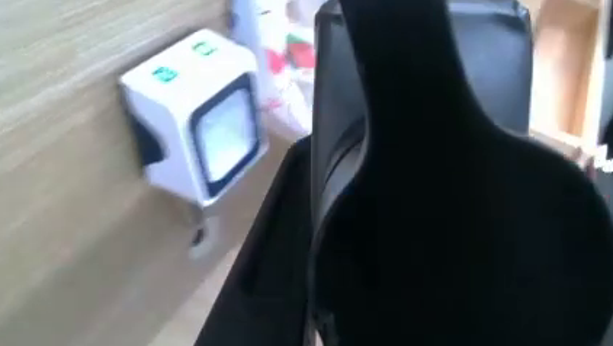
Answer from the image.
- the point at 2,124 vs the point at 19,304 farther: The point at 19,304.
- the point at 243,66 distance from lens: 39.2 centimeters.
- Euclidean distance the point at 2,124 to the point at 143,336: 32.6 centimeters.
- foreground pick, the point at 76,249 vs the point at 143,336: The point at 76,249.
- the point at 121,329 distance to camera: 50.4 centimeters.
